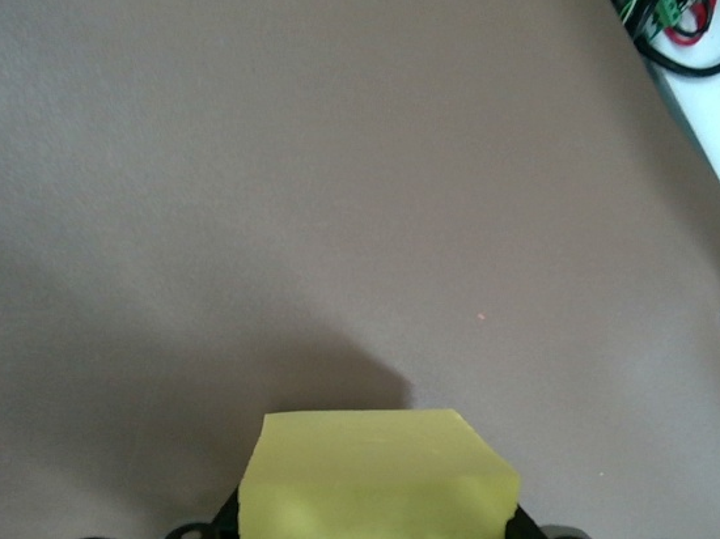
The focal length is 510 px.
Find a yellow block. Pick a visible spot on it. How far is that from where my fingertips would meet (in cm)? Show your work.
Where the fingertips would meet: at (375, 505), depth ≈ 16.4 cm
Yellow block: at (375, 512), depth ≈ 11.1 cm
Forward = object depth - fingertip depth = 11.1 - 16.4 = -5.3 cm
Right of the fingertips ≈ 0.3 cm
Down from the fingertips ≈ -1.9 cm
Total distance = √(forward² + right² + down²) = √((-5.3)² + 0.3² + (-1.9)²) = 5.6 cm
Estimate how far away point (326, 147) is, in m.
0.168
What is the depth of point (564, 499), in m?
0.222
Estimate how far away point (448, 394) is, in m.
0.194
